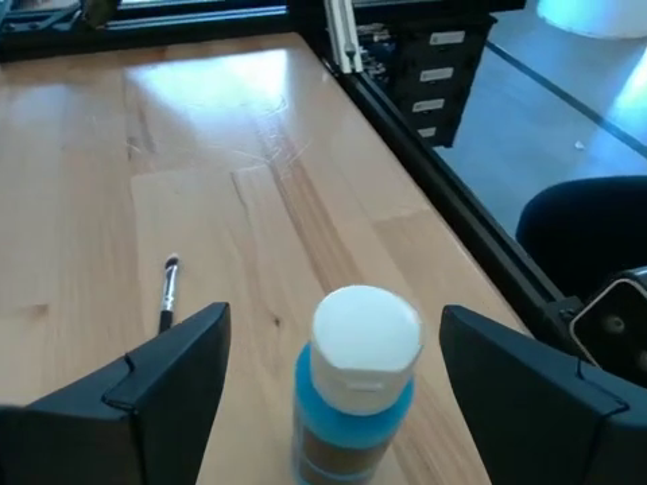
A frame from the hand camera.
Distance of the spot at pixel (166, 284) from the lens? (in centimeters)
22.8

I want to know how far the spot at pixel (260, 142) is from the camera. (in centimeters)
32.8

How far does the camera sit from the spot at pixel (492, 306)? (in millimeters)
240

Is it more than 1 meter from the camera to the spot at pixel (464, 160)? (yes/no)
Yes.

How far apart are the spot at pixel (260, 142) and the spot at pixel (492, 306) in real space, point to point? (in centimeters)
19.8

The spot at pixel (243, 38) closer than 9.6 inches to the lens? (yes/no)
No.

